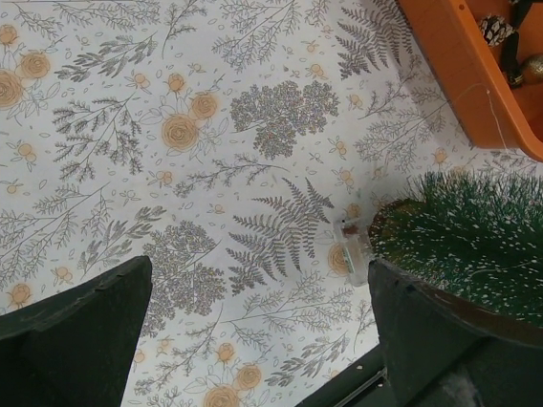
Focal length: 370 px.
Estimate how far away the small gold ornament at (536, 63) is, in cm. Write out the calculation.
Physical span ≈ 3.5 cm
Endpoints: (533, 54), (542, 81)
Apparent span = √((542 - 533)² + (81 - 54)²) = 28 px
Depth = focal length · physical span / apparent span = 370 · 3.5 / 28 = 46.2 cm
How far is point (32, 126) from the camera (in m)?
0.38
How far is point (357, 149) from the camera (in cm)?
45.1
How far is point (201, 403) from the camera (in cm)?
40.9
